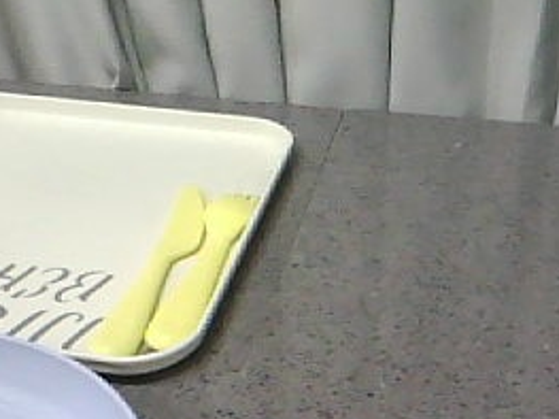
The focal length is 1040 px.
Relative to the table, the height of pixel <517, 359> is 0.0 cm.
